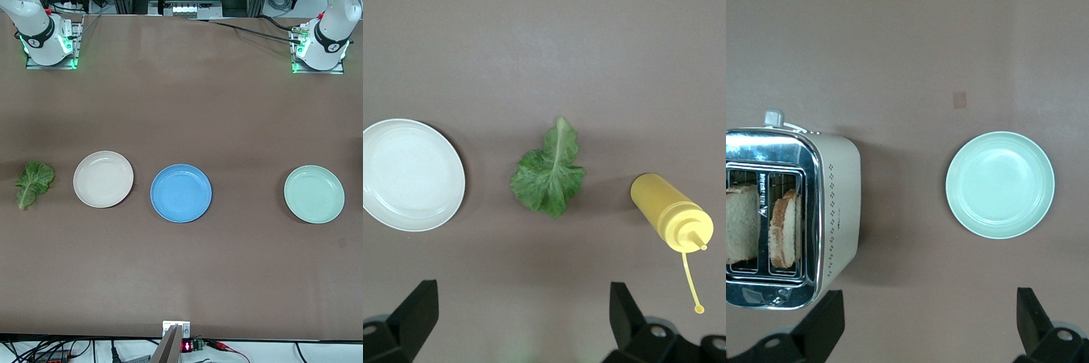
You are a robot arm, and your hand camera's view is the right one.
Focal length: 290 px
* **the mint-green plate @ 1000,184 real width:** 202 mm
